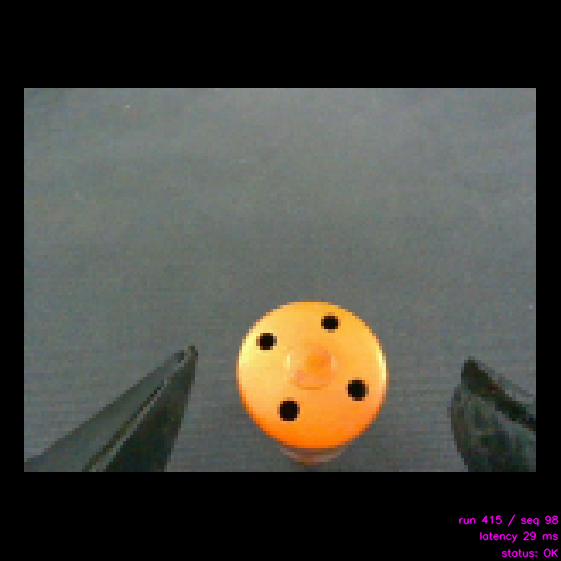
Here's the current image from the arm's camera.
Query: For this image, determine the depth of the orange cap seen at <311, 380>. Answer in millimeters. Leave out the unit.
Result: 92
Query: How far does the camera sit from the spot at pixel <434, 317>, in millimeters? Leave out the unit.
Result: 192
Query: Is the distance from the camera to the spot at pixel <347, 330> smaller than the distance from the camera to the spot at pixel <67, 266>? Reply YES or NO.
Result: YES
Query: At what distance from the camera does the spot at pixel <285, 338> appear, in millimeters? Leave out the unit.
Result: 100
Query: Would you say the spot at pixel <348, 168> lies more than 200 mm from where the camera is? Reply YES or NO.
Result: YES
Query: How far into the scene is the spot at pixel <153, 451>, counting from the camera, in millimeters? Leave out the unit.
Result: 78
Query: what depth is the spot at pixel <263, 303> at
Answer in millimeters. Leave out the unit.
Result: 203
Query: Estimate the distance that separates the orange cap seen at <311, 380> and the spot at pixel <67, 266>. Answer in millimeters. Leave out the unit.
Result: 219
